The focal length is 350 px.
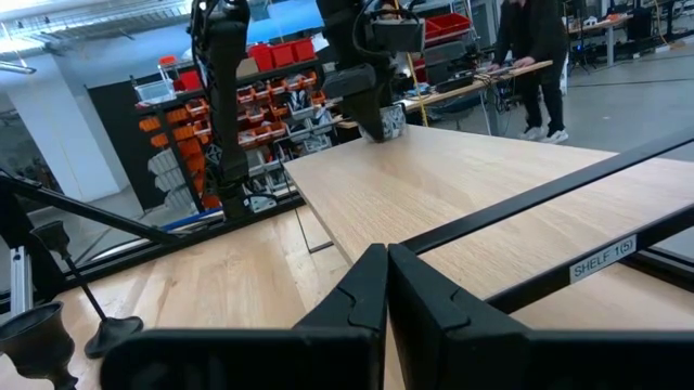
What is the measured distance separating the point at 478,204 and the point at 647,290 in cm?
21.1

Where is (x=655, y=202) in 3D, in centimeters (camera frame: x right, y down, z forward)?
(15.0, 0.2, 17.0)

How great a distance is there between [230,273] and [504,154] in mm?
443

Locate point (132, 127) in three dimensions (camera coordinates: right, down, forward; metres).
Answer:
(-2.141, -0.693, 3.426)

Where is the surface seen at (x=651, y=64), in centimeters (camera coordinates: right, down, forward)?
(405.1, -179.3, 466.7)

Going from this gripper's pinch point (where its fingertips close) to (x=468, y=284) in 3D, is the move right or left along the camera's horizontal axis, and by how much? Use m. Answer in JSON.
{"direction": "right", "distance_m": 0.041}

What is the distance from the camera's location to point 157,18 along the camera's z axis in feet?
12.172

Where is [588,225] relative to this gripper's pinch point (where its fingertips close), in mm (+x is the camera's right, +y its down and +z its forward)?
(104, -5, 58)

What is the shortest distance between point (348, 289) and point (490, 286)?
9.4 centimetres

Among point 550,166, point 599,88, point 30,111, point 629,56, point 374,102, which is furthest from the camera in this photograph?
point 629,56

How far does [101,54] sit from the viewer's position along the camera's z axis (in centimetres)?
375.4

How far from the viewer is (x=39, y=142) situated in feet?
12.597

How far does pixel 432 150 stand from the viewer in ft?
1.196

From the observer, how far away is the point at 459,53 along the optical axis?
308.0cm

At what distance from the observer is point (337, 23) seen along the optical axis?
0.398 m

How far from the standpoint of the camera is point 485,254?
0.553ft

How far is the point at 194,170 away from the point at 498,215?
2867 millimetres

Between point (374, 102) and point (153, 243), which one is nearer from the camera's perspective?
point (374, 102)

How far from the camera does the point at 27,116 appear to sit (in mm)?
3759

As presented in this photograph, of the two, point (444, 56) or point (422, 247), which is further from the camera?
point (444, 56)

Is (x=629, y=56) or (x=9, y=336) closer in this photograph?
(x=9, y=336)

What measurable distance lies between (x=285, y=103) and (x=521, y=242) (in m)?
2.574

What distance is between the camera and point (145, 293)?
0.571 metres

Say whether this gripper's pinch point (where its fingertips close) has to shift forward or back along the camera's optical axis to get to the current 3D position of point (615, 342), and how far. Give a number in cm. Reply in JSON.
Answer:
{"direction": "back", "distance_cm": 7.5}

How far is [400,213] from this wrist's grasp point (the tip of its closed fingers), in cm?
13.1

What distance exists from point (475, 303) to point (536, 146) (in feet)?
0.863

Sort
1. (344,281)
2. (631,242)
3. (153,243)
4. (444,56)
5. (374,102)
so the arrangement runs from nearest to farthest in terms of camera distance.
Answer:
(344,281) < (631,242) < (374,102) < (153,243) < (444,56)
